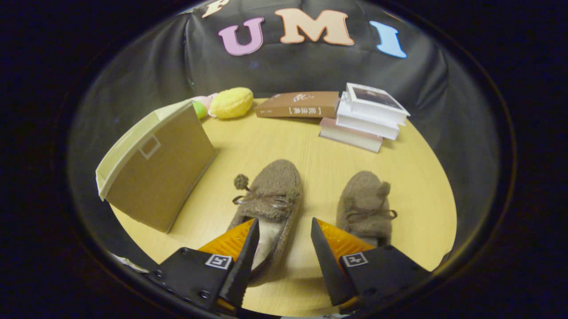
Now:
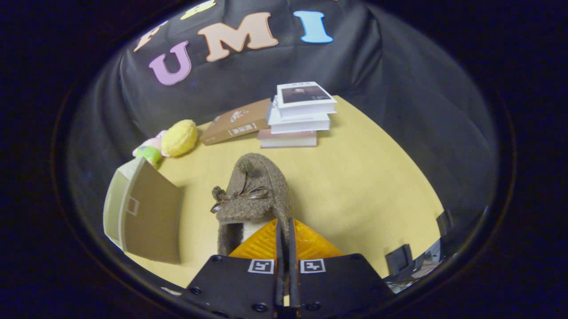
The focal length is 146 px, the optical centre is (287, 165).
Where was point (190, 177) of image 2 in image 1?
[230, 141]
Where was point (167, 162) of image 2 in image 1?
[210, 122]
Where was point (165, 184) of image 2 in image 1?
[202, 138]
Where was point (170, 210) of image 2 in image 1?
[191, 168]
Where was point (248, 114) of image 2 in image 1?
[313, 99]
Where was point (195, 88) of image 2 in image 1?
[262, 62]
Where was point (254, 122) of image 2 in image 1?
[321, 108]
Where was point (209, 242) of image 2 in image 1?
[218, 221]
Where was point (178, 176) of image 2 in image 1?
[217, 137]
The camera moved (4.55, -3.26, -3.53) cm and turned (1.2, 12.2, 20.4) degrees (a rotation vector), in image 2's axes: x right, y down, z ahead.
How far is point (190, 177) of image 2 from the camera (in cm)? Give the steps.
Same point in image 1: (230, 141)
Lens distortion: too large to triangulate
Estimated depth ≈ 37.7 cm
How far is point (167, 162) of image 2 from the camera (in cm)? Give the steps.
Same point in image 1: (210, 122)
Lens distortion: too large to triangulate
Estimated depth ≈ 45.3 cm
